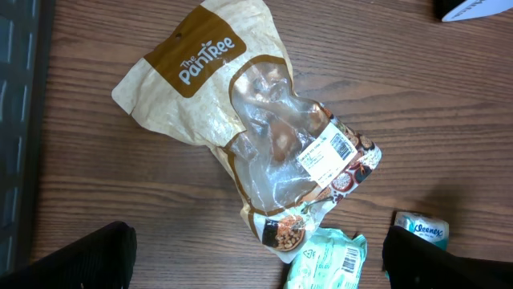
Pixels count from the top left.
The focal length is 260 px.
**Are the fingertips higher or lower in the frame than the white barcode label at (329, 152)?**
lower

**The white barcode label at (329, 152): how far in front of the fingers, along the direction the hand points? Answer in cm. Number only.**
13

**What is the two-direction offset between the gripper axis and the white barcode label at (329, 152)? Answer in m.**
0.07 right; 0.04 down

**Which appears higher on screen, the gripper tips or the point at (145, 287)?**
the gripper tips

